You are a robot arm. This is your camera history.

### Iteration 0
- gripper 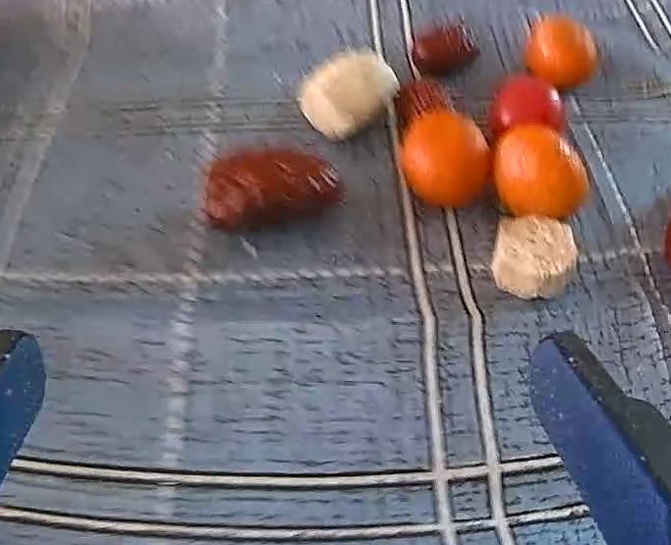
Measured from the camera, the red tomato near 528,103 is 21 cm away.
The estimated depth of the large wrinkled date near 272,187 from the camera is 18 cm.
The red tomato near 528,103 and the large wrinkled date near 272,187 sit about 10 cm from each other.

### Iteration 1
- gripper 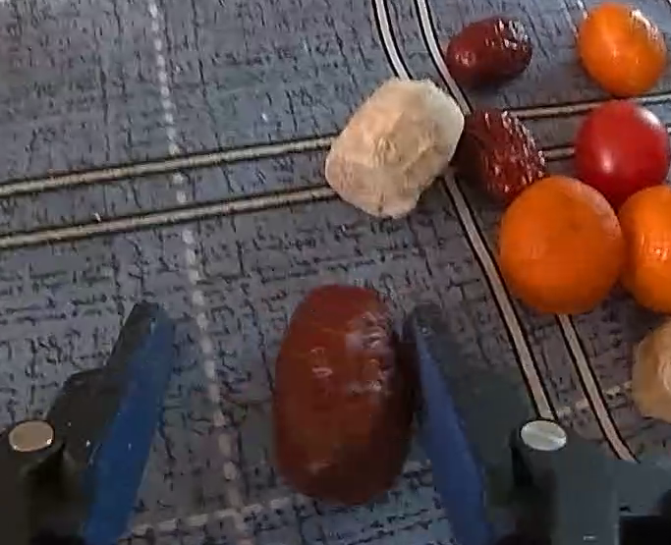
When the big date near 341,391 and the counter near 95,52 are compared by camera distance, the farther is the counter.
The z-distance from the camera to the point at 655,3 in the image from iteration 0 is 29 cm.

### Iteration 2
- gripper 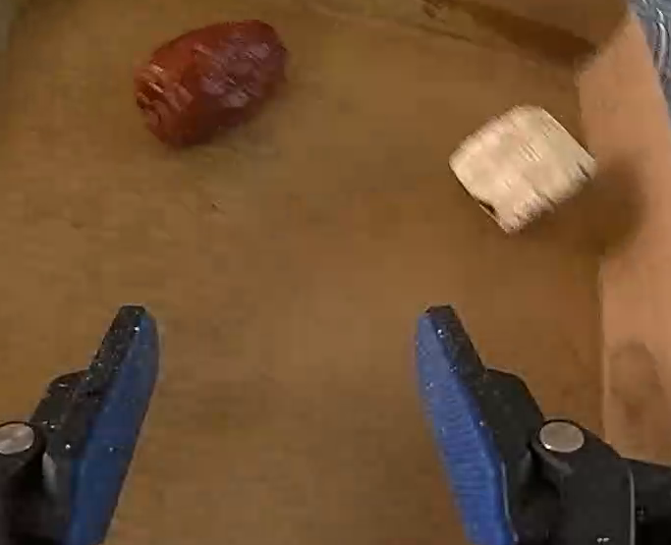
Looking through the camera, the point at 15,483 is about 7 cm away.
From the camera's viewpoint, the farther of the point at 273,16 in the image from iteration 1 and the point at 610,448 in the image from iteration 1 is the point at 273,16 in the image from iteration 1.
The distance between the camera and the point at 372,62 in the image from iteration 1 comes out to 18 cm.
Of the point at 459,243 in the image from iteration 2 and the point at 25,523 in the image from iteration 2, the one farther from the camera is the point at 459,243 in the image from iteration 2.
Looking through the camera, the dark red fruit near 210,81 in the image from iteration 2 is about 15 cm away.
